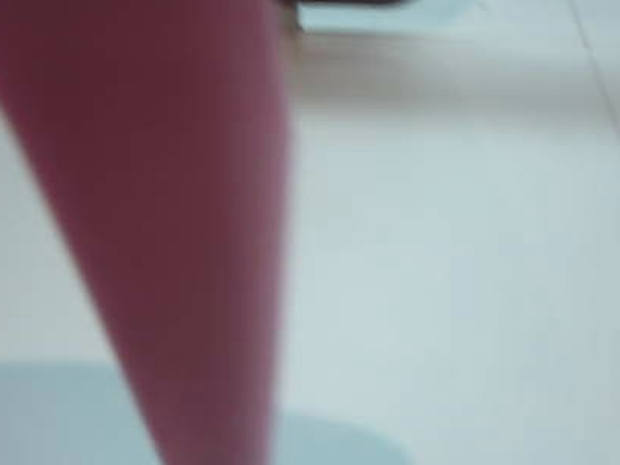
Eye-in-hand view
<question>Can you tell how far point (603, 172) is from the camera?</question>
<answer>~355 mm.</answer>
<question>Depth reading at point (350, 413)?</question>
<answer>~238 mm.</answer>
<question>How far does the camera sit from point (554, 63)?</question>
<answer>~456 mm.</answer>
